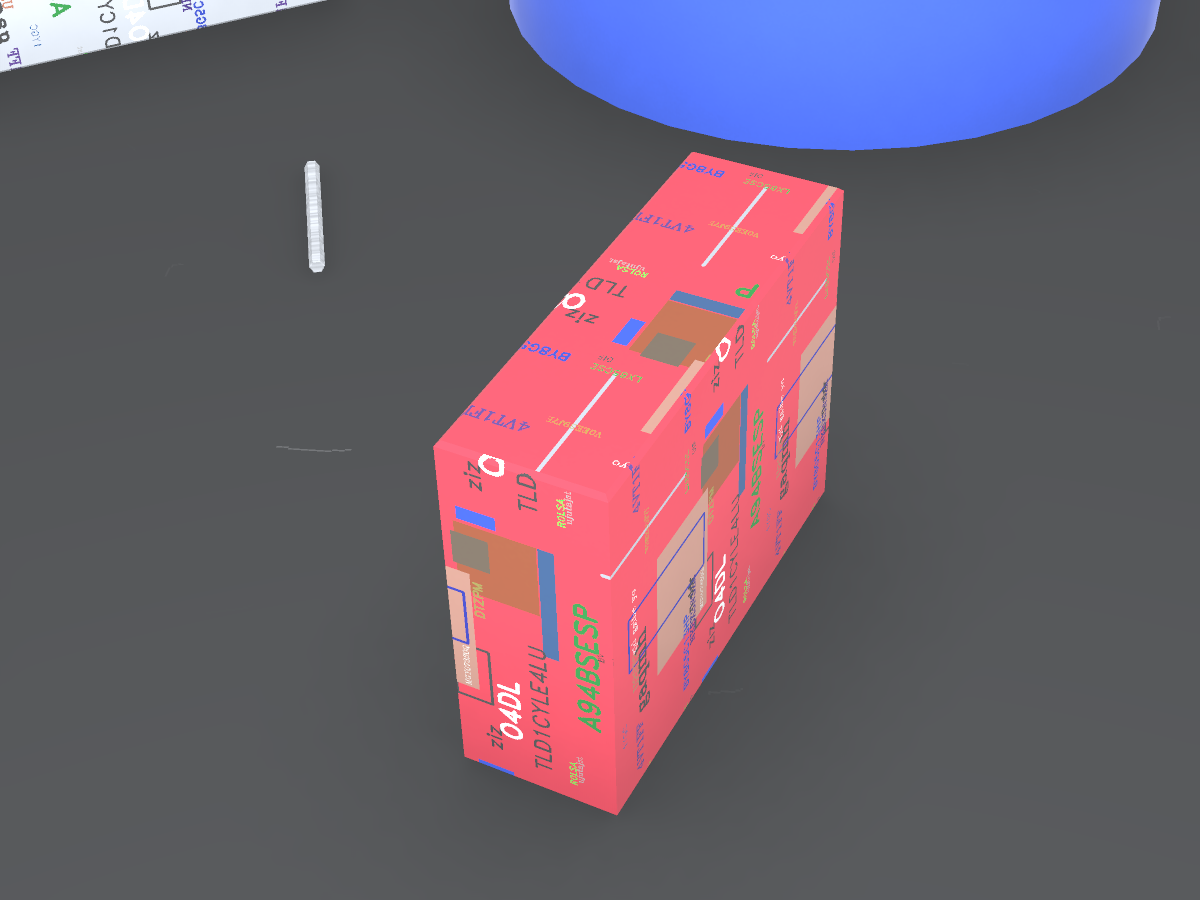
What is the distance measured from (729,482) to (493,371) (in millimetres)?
95

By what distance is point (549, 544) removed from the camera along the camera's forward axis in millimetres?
280

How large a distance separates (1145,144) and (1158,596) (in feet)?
0.481

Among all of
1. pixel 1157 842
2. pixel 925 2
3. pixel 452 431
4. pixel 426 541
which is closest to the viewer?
pixel 452 431

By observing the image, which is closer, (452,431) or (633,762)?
(452,431)

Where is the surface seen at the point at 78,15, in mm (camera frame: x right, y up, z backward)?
(-126, 105, -491)

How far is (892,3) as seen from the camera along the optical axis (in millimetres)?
432

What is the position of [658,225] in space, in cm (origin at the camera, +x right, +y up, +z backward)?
(0.9, 3.5, -31.8)

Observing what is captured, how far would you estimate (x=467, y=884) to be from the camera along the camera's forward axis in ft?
0.995

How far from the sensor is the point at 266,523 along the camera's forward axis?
14.39 inches

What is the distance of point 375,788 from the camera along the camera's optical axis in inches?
12.51

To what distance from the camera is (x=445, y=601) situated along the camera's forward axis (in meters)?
0.349

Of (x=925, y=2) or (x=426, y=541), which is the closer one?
(x=426, y=541)

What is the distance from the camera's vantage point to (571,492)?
0.892 ft

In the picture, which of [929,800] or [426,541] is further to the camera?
[426,541]

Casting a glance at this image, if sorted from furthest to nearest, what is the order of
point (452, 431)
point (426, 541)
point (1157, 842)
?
point (426, 541) > point (1157, 842) > point (452, 431)

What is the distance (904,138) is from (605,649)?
20.5cm

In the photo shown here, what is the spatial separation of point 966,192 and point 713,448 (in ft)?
0.534

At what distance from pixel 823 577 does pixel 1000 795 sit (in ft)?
0.178

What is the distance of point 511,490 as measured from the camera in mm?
277

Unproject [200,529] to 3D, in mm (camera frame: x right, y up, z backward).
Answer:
(-72, -14, -365)

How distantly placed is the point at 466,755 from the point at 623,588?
52 mm

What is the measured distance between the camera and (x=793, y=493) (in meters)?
0.349
